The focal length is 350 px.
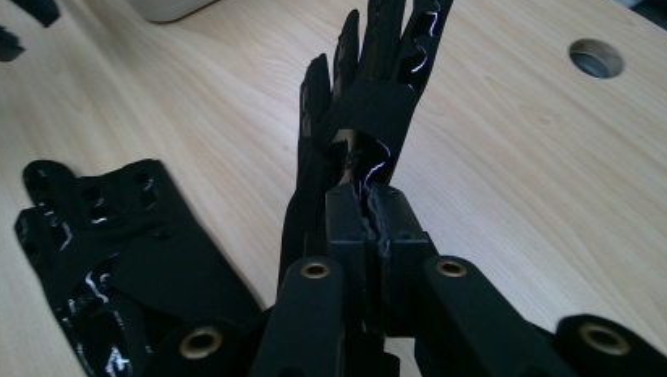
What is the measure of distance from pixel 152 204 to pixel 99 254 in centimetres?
4.3

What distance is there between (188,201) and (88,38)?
20.0 centimetres

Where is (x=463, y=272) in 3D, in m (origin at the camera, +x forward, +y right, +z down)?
(0.071, 0.026, 0.017)

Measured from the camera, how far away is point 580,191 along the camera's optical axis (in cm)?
26.5

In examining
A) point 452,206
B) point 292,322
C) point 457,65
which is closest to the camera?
point 292,322

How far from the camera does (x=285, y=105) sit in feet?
0.953

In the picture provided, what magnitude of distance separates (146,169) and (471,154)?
0.243 m

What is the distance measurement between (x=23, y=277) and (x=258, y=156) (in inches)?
6.69

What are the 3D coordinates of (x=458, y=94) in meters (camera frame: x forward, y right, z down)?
(0.301, 0.108, -0.081)

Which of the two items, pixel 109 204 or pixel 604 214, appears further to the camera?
pixel 604 214

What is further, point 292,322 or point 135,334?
point 135,334

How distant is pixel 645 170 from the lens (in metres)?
0.274

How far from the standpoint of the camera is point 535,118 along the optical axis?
11.50 inches

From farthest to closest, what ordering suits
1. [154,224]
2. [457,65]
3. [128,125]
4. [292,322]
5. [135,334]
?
[457,65] → [128,125] → [154,224] → [135,334] → [292,322]

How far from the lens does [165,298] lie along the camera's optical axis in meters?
0.208

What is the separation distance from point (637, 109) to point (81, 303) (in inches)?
17.41

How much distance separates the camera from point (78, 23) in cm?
32.4

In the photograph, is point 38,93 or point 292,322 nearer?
point 292,322

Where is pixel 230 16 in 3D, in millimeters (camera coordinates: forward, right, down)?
(335, -98, -164)

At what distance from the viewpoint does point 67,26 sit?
321 mm

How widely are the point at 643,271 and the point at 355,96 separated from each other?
0.818 feet

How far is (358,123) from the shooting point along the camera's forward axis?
0.125 meters

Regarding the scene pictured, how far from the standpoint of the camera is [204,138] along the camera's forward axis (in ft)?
0.899
